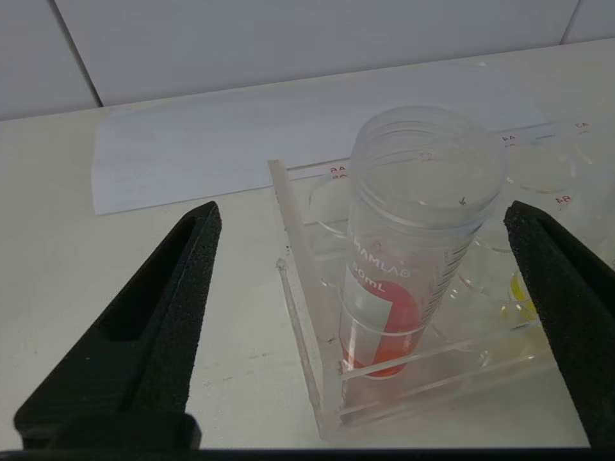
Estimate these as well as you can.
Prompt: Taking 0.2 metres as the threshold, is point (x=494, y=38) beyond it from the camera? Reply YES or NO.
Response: YES.

